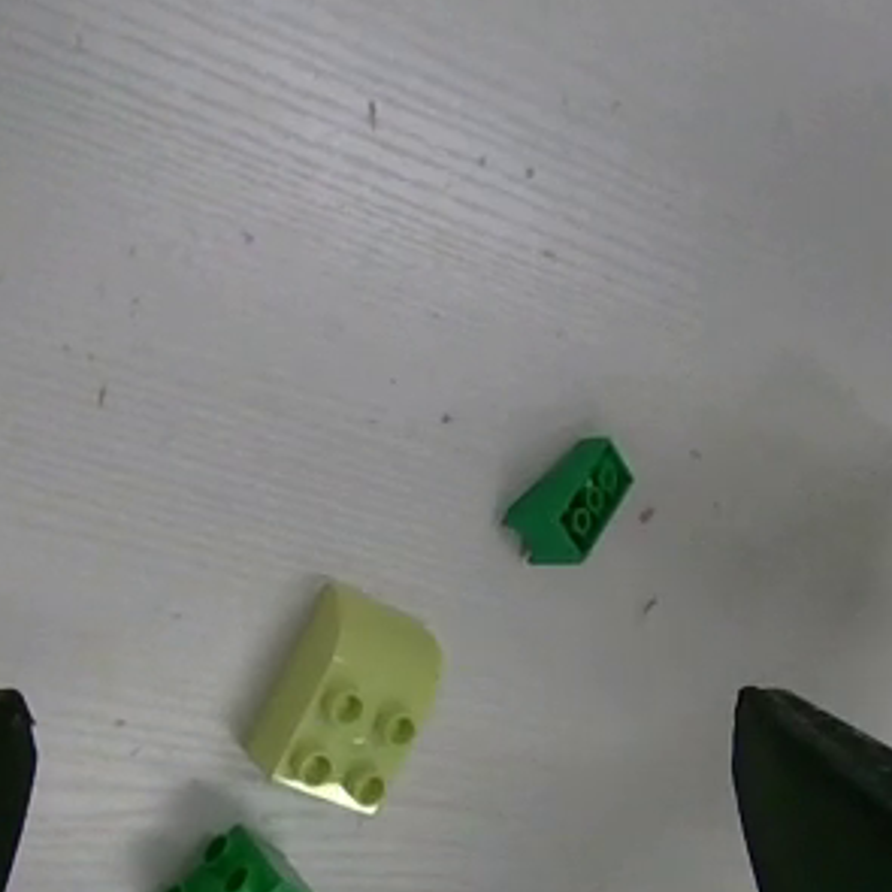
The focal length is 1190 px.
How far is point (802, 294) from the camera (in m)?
0.335
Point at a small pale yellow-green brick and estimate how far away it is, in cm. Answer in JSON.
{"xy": [346, 706], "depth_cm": 28.0}
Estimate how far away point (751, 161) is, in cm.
31.5
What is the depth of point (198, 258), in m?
0.256
